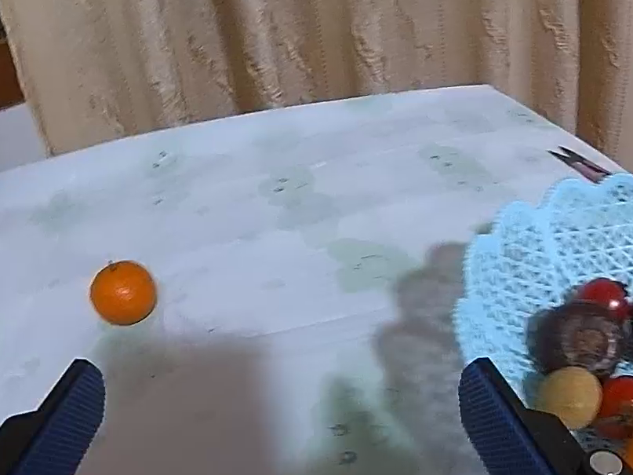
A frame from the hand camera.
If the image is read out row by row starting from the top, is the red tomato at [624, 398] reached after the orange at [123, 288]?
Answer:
yes
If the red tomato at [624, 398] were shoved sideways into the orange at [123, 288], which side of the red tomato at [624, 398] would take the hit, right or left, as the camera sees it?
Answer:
left
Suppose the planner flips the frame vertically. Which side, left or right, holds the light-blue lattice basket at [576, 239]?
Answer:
right
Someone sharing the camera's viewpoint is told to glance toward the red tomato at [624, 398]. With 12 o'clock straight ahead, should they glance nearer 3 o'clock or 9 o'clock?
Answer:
3 o'clock
